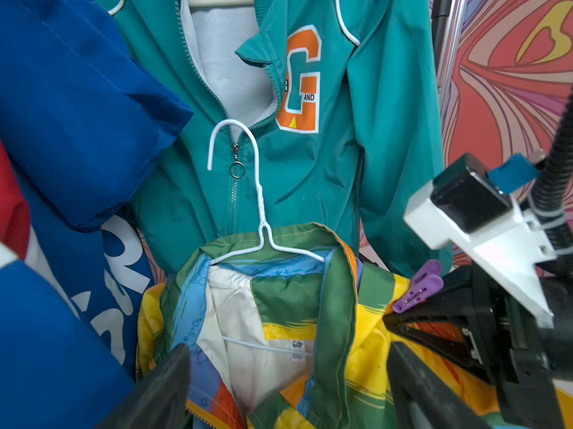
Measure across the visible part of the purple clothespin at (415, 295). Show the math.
True size ~ 4.7 cm
Endpoints: (401, 312), (442, 266)
Size in the image = sqrt((442 - 401)**2 + (312 - 266)**2) = 62 px
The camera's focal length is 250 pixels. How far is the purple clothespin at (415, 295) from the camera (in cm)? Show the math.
Distance from the camera = focal length * true size / size in the image = 250 * 4.7 / 62 = 19.0 cm
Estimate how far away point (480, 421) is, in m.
0.059
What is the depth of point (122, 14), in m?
0.253
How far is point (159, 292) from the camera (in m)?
0.299
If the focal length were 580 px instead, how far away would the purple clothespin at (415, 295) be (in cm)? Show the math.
Distance from the camera = focal length * true size / size in the image = 580 * 4.7 / 62 = 44.0 cm
